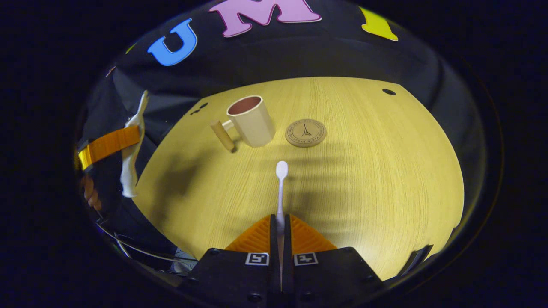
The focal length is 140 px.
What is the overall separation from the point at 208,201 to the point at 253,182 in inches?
4.46

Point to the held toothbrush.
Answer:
[280,188]

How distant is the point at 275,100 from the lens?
16.39 inches

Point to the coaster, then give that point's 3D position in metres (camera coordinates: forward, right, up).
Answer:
(305, 132), at (0.294, 0.067, 0.063)

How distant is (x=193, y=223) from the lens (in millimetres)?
231

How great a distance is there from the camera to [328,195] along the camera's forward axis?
202 mm

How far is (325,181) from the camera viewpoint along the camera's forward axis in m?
0.219

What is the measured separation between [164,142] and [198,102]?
0.339m

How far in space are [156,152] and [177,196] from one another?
375 mm

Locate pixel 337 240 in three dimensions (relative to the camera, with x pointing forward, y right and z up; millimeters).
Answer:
(152, 90, -136)

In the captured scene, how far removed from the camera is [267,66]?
0.454 meters

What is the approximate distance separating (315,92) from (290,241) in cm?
45.4

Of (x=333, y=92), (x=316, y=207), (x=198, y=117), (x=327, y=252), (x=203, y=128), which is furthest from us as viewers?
(x=198, y=117)

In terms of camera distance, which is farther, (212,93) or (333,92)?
(212,93)

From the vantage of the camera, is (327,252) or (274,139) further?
(274,139)

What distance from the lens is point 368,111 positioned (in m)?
0.284

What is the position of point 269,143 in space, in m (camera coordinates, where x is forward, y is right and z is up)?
(0.309, -0.012, 0.039)

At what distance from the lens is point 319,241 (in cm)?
8.5

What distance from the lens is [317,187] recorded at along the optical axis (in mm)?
216
